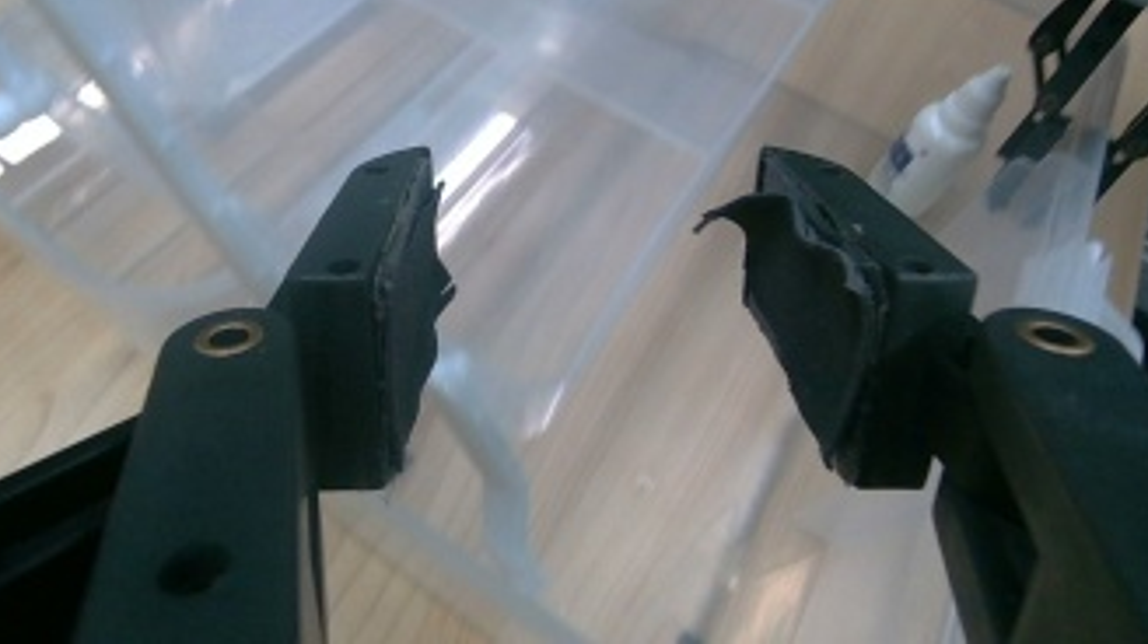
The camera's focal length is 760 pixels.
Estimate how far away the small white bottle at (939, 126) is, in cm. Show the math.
True span: about 3.0 cm
Edge pixels: (918, 110), (976, 155)
Span in the image = sqrt((976 - 918)^2 + (155 - 110)^2) = 73 px
Depth = focal length * true span / span in the image = 760 * 3.0 / 73 = 31.2 cm
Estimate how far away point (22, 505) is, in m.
0.063
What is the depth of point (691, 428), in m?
0.293
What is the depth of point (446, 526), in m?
0.262
